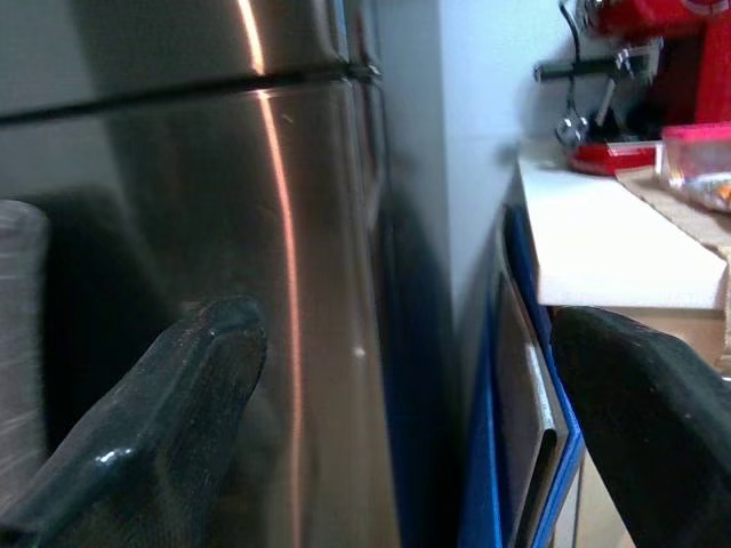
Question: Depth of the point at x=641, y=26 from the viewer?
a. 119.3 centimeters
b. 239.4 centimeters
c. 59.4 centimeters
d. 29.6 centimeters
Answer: c

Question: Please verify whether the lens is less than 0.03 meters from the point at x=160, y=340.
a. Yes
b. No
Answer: b

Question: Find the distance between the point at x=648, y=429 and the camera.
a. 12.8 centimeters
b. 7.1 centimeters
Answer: b

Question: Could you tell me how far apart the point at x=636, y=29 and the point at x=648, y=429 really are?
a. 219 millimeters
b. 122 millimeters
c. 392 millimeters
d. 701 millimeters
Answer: d

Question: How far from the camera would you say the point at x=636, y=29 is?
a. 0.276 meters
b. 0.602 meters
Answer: b

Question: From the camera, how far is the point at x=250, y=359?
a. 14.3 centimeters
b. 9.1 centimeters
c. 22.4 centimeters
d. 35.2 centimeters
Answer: b

